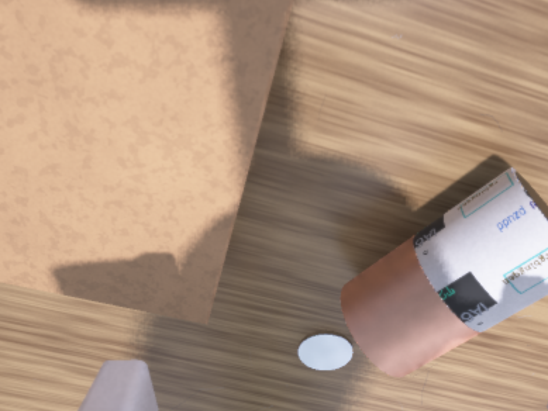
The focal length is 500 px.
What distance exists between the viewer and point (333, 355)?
186mm

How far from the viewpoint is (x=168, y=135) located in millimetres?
116

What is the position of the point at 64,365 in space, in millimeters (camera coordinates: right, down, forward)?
(-80, 62, 201)

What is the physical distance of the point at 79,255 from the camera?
138mm

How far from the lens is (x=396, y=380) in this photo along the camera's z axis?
0.195m

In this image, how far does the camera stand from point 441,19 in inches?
4.66

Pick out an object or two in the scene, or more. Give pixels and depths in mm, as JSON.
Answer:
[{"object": "box", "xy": [109, 66], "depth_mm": 107}, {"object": "battery", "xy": [461, 276], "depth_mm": 125}, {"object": "coin", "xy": [324, 349], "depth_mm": 184}]

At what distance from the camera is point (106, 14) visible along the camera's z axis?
0.333 feet

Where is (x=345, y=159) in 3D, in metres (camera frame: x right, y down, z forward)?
(0.021, -0.013, 0.142)

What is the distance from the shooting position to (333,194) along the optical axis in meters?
0.148

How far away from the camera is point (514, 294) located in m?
0.122
